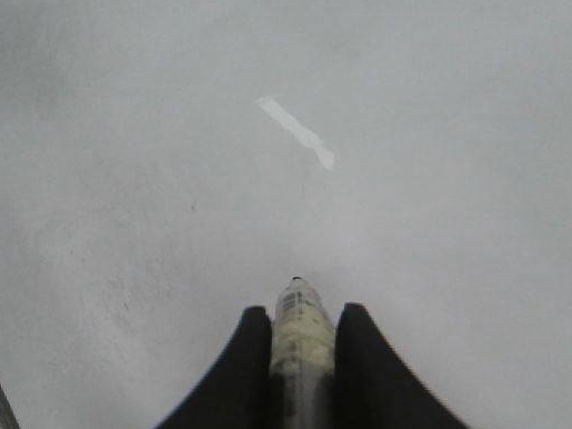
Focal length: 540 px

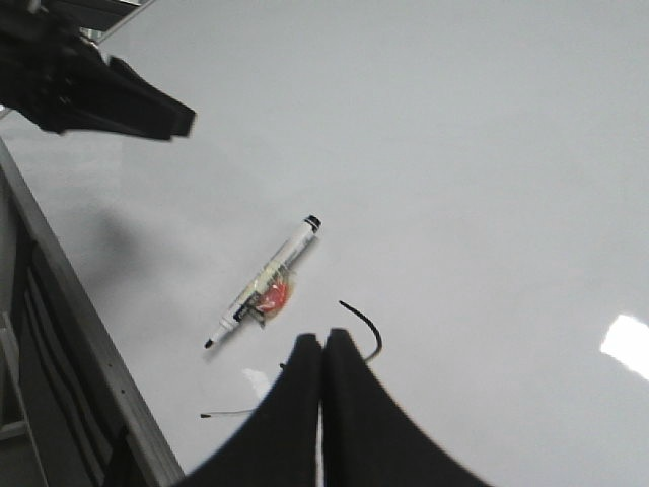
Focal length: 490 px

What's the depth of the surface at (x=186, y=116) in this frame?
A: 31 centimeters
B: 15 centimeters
A: 31 centimeters
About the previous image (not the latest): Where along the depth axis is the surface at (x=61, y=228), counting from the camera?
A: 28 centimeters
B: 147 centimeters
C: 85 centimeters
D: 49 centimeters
A: 28 centimeters
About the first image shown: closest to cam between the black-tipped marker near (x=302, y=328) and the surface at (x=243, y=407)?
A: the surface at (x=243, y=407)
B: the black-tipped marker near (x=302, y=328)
A: the surface at (x=243, y=407)
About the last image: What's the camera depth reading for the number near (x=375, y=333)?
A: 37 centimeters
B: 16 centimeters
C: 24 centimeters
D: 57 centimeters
A: 37 centimeters
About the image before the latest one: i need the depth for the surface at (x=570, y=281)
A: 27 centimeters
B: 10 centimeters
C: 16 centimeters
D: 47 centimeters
C: 16 centimeters
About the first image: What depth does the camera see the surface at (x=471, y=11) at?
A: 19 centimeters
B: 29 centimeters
A: 19 centimeters
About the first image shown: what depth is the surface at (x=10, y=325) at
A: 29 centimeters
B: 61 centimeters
A: 29 centimeters
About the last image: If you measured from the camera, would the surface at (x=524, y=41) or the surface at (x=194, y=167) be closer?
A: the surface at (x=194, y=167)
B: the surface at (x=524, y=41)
B: the surface at (x=524, y=41)
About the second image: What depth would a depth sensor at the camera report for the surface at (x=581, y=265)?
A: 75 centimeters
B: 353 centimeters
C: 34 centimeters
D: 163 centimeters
C: 34 centimeters
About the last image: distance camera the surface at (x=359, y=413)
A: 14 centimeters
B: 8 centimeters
B: 8 centimeters
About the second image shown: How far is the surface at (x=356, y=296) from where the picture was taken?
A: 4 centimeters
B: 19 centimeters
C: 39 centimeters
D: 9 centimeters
C: 39 centimeters
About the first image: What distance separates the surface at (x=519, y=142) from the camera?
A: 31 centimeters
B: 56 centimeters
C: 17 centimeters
C: 17 centimeters
